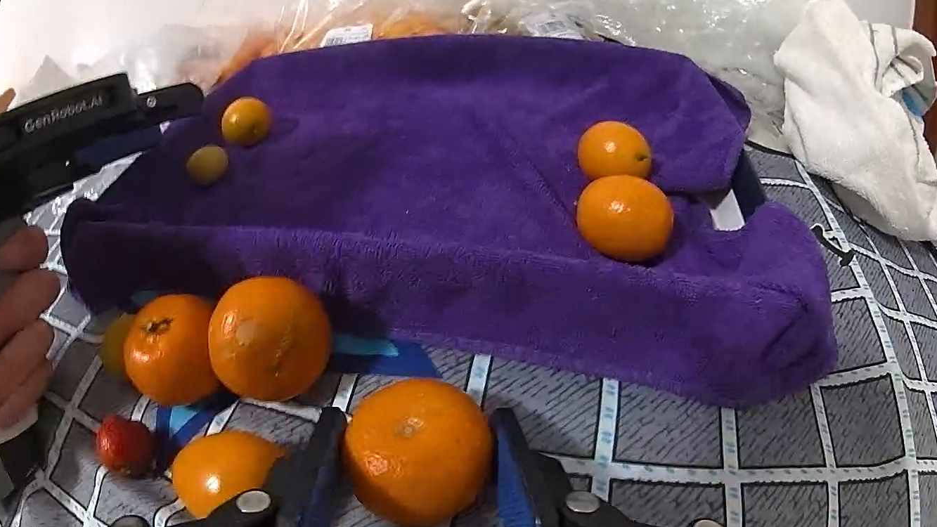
### To approach the red berry from the side away from the mandarin seen at (416,452), do I come in from the right or left, in the camera view?
left

### If the red berry swapped spots with whatever lies at the centre of the frame, would the centre item head right or left?
left

